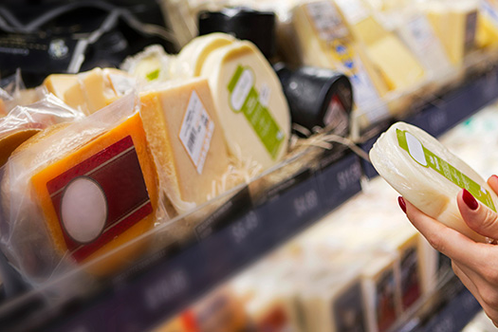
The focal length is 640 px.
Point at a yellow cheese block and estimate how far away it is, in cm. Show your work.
Position in the image: (101, 191)
Endpoints: (73, 259), (136, 113)
Span in pixels = sqrt((136 - 73)**2 + (259 - 113)**2) = 159 px
Physical span ~ 11.1 cm
Distance = focal length * physical span / span in pixels = 640 * 11.1 / 159 = 44.7 cm
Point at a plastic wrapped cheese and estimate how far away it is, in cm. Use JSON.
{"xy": [430, 175], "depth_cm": 50.2}
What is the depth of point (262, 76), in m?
0.638
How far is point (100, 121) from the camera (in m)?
0.470
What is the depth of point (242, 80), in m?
0.612
